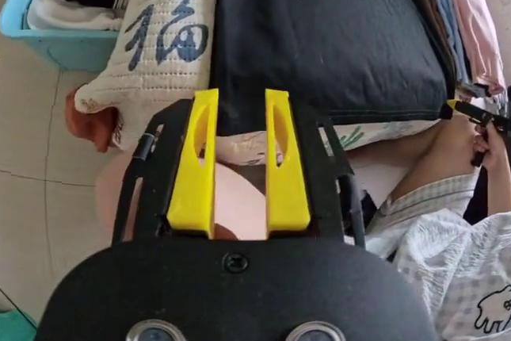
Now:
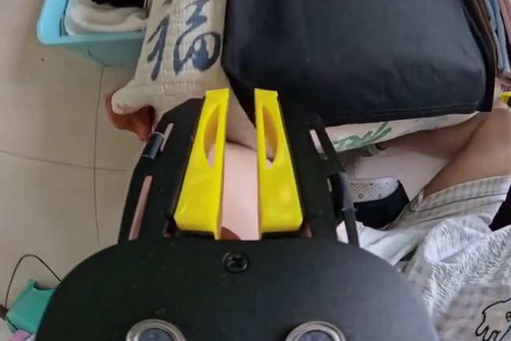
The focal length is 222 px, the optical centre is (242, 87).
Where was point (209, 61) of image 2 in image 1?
[196, 52]
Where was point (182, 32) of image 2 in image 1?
[167, 21]
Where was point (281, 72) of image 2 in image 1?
[270, 67]
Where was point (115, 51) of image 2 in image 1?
[77, 51]
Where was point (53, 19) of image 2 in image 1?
[16, 12]
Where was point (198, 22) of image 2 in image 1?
[185, 14]
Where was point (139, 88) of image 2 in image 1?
[113, 79]
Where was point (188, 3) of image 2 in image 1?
out of view
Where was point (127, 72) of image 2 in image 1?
[87, 79]
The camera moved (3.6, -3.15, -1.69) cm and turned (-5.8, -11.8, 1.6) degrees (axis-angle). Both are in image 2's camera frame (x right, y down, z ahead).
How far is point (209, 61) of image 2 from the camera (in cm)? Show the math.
Same point in image 1: (196, 52)
Lens distortion: small
Without the rotation = (196, 52) rotated by (5.8, 11.8, -1.6) degrees = (241, 30)
Shift in x = 241 - 209 = 32 px
Pixels from centre = 241 - 242 = -1 px
Depth = (focal length * move right - pixels from centre * move ahead) / shift = (222 * 3.6 - (-1) * (-1.69)) / 32 = (799.2 - 1.69) / 32 = 797.51 / 32 = 24.9 cm
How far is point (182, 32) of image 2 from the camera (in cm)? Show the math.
Same point in image 1: (167, 21)
Lens distortion: small
Without the rotation = (167, 21) rotated by (5.8, 11.8, -1.6) degrees = (212, 1)
Shift in y = 1 - 32 = -31 px
Pixels from centre = 1 - 87 = -86 px
Depth = (focal length * move down - pixels from centre * move ahead) / shift = (222 * (-3.15) - (-86) * (-1.69)) / (-31) = (-699.3 - 145.34) / (-31) = -844.64 / (-31) = 27.2 cm
